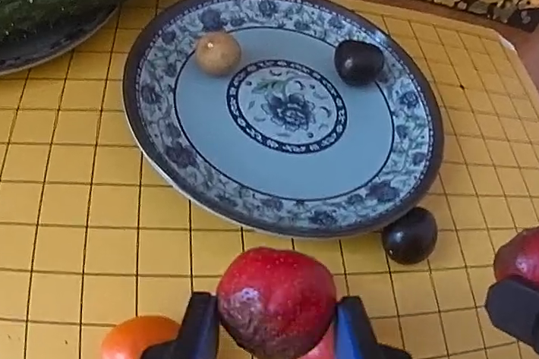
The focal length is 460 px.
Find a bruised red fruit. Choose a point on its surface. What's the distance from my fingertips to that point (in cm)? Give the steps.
Where the fingertips would meet: at (270, 308), depth ≈ 13.1 cm
Bruised red fruit: at (275, 294), depth ≈ 10.7 cm
Forward = object depth - fingertip depth = 10.7 - 13.1 = -2.4 cm
Right of the fingertips ≈ 0.1 cm
Down from the fingertips ≈ -1.0 cm
Straight-line distance = sqrt(forward^2 + right^2 + down^2) = sqrt((-2.4)^2 + 0.1^2 + (-1.0)^2) = 2.6 cm
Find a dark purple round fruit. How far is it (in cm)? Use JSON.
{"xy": [411, 237], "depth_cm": 20.7}
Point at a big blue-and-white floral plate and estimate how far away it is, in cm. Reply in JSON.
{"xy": [275, 144], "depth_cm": 23.6}
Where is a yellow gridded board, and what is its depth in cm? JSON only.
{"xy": [10, 222], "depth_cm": 18.8}
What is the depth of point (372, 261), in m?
0.219
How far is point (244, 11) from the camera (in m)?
0.279
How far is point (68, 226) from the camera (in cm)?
19.4
